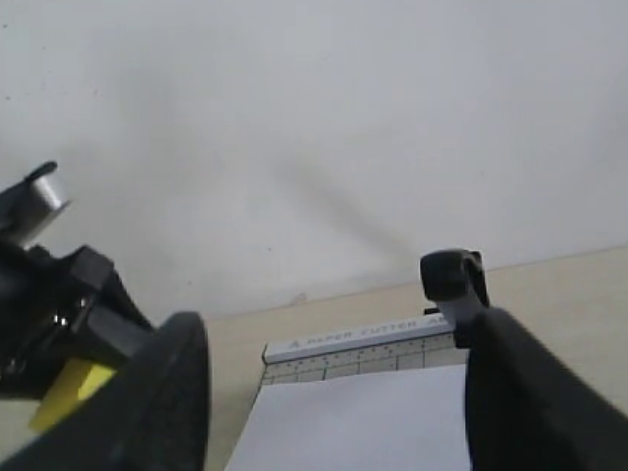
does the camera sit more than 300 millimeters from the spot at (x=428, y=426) Yep.
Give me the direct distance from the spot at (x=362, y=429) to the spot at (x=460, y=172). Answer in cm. 28.1 centimeters.
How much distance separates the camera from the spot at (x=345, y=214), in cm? 73.6 centimeters.
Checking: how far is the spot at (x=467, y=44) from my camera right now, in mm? 638 millimeters.
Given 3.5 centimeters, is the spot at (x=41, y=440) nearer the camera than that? Nope.
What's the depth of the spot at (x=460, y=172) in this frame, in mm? 696 millimeters.
